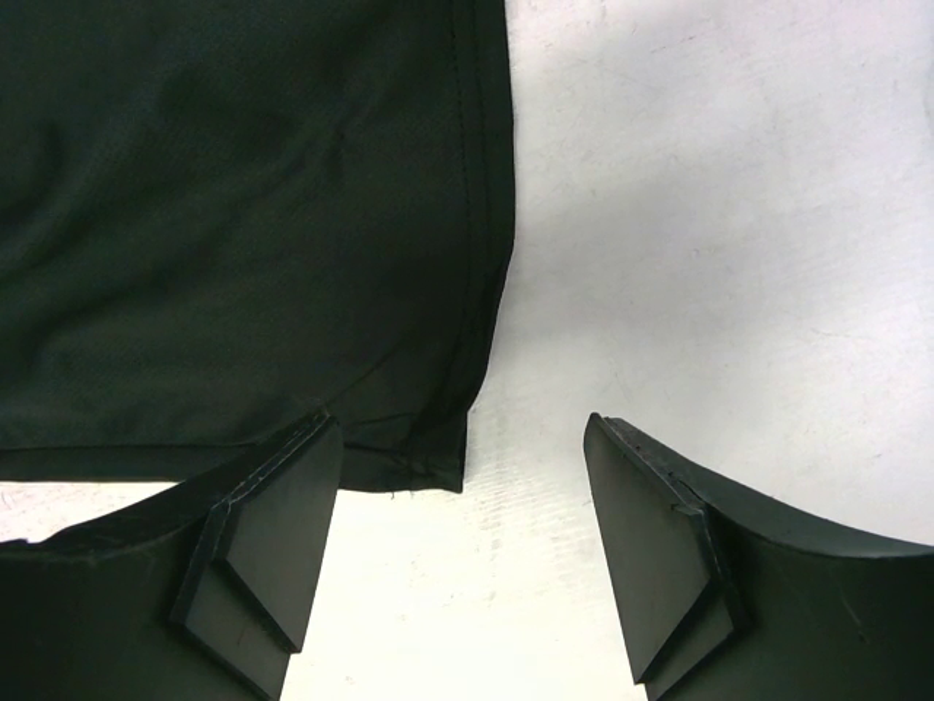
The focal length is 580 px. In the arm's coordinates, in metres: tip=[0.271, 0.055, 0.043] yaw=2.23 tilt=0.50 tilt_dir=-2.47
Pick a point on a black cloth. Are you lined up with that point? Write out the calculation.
Black cloth: pixel (257, 196)
Where the gripper would land: (455, 361)
Offset right in the image ≈ -0.059 m
Offset up in the image ≈ 0.052 m
Image right, in the arm's axes = (cos(yaw), sin(yaw)) = (cos(2.23), sin(2.23)) = (-0.612, 0.790)
Image up, in the arm's axes = (-sin(yaw), cos(yaw)) = (-0.790, -0.612)
Move = offset right · image right + offset up · image up = -0.059 · (-0.612, 0.790) + 0.052 · (-0.790, -0.612) = (-0.005, -0.078) m
Target = tip + move = (0.271, 0.055) + (-0.005, -0.078) = (0.266, -0.023) m
Length of the move = √((-0.005)² + (-0.078)²) = 0.078 m
Lined up (within 0.02 m)? 0.078 ≥ 0.02, so no
